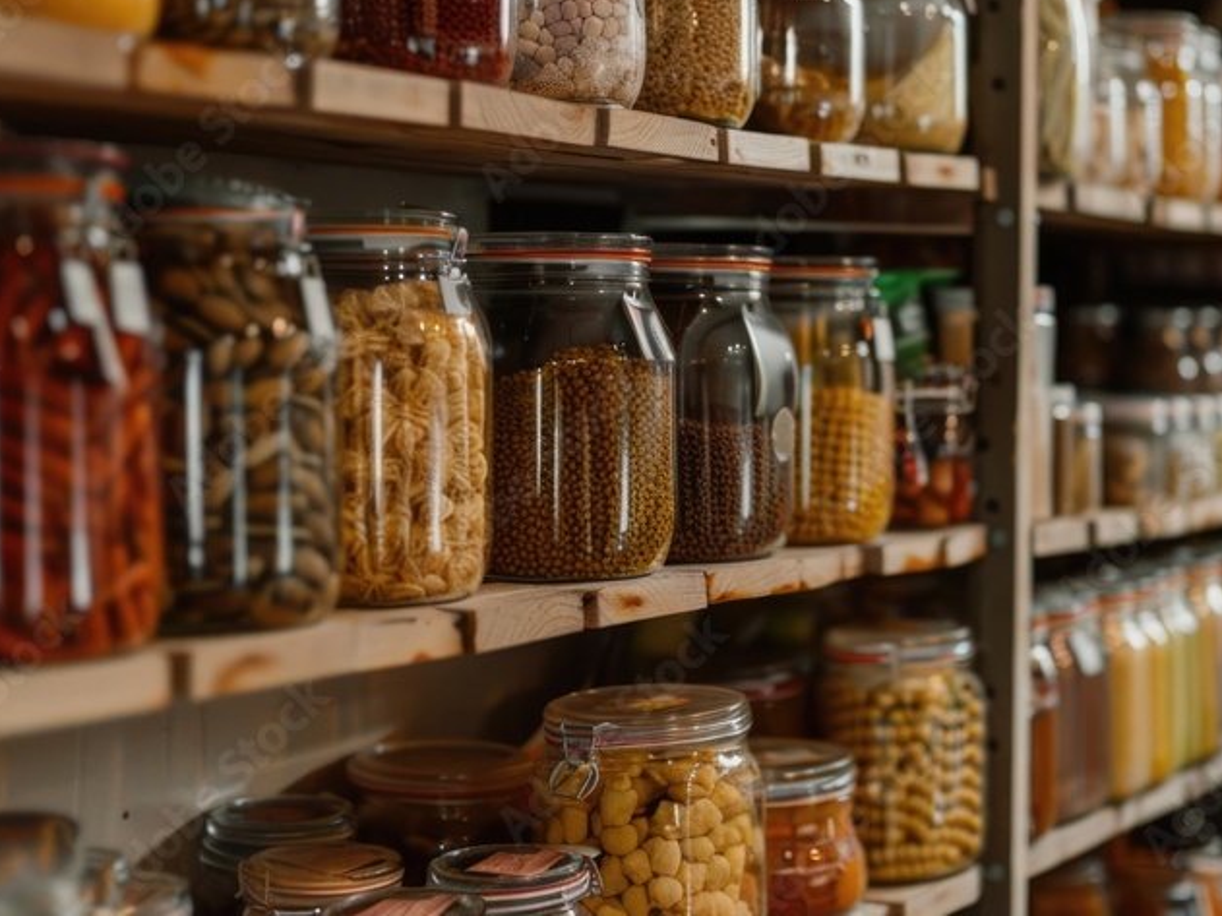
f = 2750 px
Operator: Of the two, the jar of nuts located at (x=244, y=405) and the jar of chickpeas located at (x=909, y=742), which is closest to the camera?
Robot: That would be the jar of nuts.
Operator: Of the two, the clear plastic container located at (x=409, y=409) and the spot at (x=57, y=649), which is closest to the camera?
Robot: That would be the spot at (x=57, y=649).
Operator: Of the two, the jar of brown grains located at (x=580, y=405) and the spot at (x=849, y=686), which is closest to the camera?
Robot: That would be the jar of brown grains located at (x=580, y=405).
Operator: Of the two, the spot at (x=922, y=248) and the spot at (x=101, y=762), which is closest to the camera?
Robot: That would be the spot at (x=101, y=762).
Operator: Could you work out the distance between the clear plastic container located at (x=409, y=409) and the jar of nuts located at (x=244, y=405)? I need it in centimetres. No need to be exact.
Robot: It's about 13cm.
